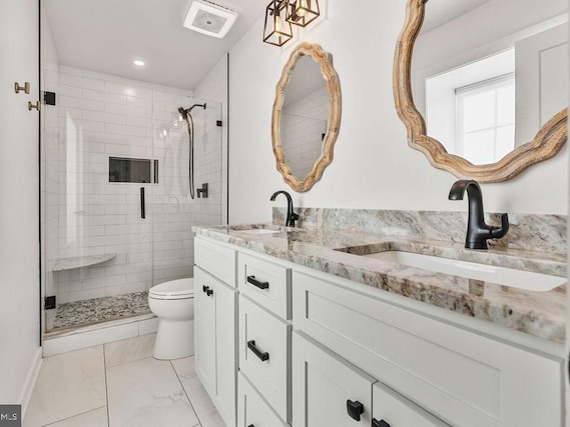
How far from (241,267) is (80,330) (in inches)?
73.7

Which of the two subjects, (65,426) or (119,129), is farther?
(119,129)

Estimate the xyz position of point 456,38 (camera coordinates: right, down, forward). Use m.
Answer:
(0.62, -0.64, 1.12)

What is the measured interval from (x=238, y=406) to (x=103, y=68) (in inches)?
131

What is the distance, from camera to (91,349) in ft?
7.28

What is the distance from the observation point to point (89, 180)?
104 inches

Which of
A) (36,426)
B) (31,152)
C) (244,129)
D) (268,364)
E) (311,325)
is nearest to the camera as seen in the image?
(311,325)

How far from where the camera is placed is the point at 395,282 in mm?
605

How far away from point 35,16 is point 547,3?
9.02ft

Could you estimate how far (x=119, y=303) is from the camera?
278cm

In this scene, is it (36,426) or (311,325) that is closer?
(311,325)

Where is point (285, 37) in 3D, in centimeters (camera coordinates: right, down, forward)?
(0, -116, 197)

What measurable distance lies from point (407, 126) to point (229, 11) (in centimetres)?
163

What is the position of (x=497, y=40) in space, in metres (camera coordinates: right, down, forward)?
(0.69, -0.56, 1.00)

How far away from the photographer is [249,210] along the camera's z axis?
2441mm

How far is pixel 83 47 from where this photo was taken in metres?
2.59

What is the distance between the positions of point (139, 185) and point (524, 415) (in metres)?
3.06

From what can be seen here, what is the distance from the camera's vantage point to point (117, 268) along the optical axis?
2821mm

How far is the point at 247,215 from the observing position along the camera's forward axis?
8.10 feet

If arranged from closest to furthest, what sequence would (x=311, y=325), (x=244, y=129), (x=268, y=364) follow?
(x=311, y=325) → (x=268, y=364) → (x=244, y=129)

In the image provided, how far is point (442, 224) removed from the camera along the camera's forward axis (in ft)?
3.70

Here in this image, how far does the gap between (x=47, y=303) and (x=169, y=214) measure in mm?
1209
